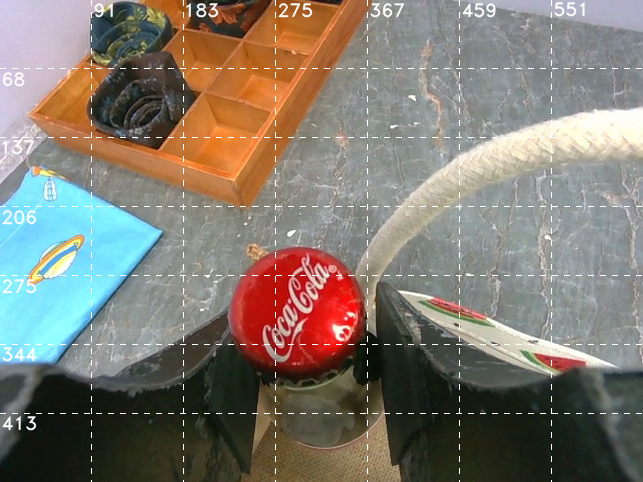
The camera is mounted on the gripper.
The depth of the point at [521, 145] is 7.9cm.
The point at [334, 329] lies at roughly 9.9cm from the camera.
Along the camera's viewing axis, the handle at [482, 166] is 8.5cm out.
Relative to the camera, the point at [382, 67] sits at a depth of 45.7cm.
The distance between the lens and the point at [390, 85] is 44.2cm.
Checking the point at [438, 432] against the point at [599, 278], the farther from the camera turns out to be the point at [599, 278].
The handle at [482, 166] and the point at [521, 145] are 0.9cm apart.
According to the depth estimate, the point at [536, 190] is 36.1cm from the camera.
